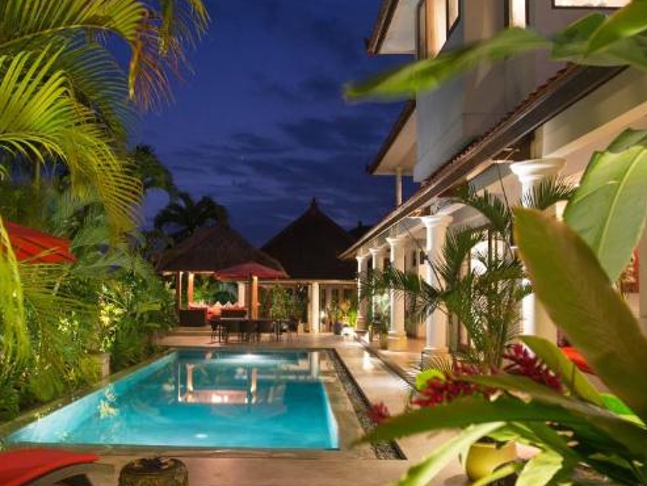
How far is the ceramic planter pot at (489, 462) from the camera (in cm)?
471.5
